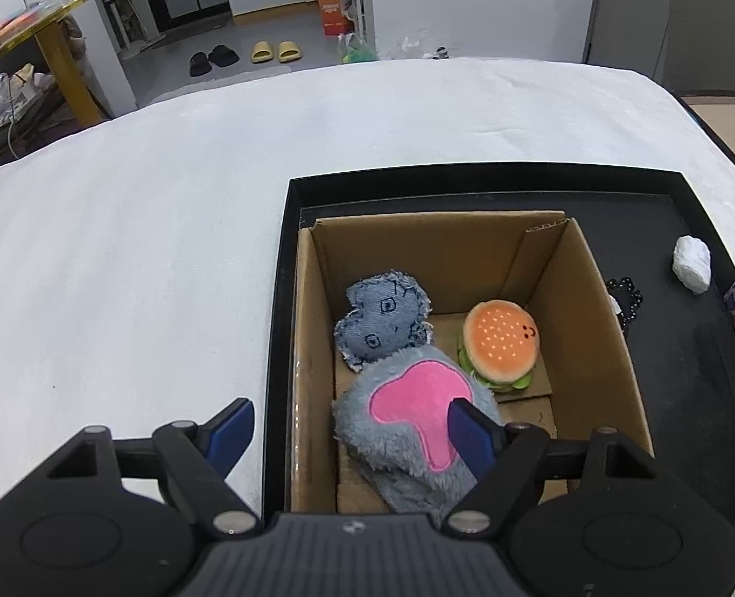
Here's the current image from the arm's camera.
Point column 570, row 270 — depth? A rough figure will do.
21 cm
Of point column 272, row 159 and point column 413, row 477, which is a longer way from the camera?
Point column 272, row 159
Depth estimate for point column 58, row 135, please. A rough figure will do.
96 cm
